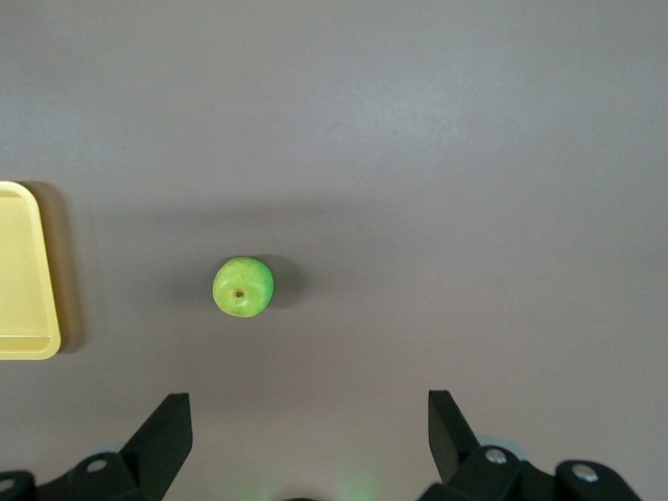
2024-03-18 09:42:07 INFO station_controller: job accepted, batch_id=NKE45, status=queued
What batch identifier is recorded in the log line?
NKE45

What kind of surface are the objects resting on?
The objects are resting on a plain, smooth grey surface.

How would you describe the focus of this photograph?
Generally clear and in focus

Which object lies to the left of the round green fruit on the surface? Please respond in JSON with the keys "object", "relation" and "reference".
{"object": "yellow tray", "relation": "to the left of", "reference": "round green fruit"}

Would a 0.1 metres slot accommodate the apple seen at column 242, row 287 widthwise? (yes/no)
Yes

